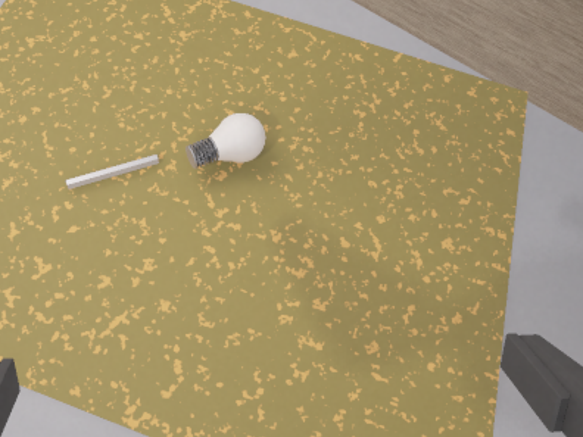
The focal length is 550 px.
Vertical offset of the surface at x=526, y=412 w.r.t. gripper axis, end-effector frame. 0.115 metres down in the tool frame.
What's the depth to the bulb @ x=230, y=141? It's about 0.292 metres away.
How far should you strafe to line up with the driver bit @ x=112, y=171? Approximately 0.061 metres to the left.
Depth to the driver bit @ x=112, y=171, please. Roughly 0.299 metres.
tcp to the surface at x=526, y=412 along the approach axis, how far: Approx. 0.100 metres.
